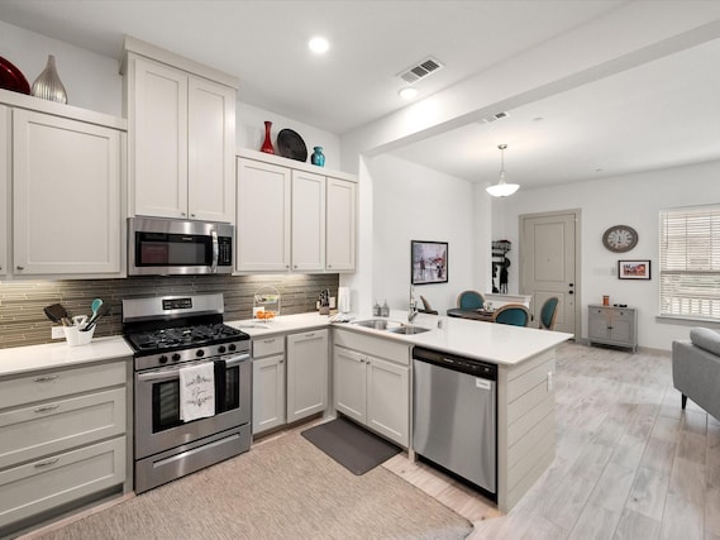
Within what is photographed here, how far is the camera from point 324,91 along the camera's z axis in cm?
291

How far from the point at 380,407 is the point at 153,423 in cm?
161

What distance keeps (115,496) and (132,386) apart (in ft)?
2.31

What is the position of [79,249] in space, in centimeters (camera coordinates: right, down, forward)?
(-181, -13, 205)

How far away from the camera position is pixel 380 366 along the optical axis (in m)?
2.65

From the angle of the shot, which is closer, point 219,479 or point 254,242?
point 219,479

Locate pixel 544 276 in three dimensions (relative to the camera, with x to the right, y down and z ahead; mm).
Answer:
(3670, 126, 6785)

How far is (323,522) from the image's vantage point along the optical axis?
1.89 meters

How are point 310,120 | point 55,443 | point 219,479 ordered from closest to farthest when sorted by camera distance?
point 55,443 → point 219,479 → point 310,120

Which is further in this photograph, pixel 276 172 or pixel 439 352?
pixel 276 172

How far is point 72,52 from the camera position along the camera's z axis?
7.35 ft

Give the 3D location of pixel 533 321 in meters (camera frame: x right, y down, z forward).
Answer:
(3.37, 1.01, 6.63)

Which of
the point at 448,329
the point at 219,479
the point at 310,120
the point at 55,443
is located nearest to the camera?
the point at 55,443

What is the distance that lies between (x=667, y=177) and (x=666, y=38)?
4.90 m

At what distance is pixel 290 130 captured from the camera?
3.30 m

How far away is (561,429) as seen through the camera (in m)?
3.02

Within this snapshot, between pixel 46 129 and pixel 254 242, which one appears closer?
pixel 46 129

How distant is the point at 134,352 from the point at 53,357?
1.37ft

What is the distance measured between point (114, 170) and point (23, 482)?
6.17 ft

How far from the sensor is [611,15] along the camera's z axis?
78.8 inches

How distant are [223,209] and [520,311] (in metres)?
3.20

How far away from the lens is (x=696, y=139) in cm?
417

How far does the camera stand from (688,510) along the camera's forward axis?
2076 millimetres
